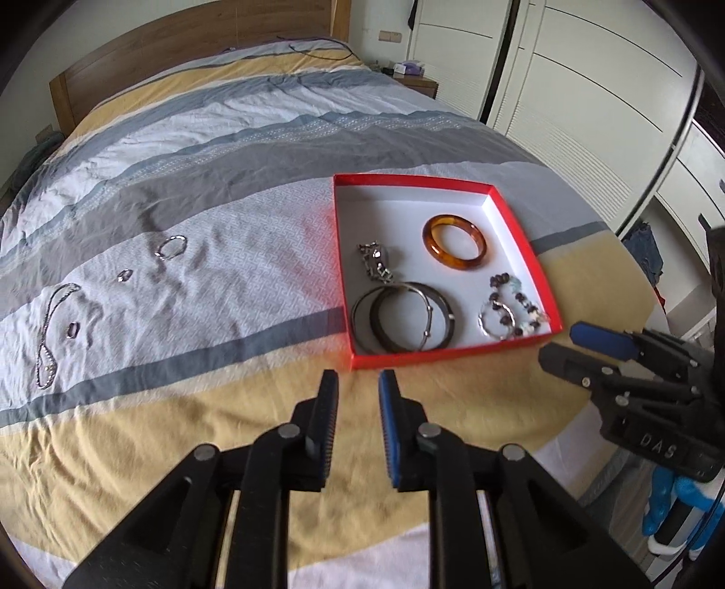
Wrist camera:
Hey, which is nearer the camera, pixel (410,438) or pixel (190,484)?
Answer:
pixel (190,484)
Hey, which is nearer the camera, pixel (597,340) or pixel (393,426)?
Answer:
pixel (393,426)
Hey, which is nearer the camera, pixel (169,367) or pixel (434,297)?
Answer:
pixel (169,367)
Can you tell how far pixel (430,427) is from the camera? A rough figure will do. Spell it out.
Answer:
seventy-eight millimetres
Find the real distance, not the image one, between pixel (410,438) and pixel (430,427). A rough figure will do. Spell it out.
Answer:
seven millimetres
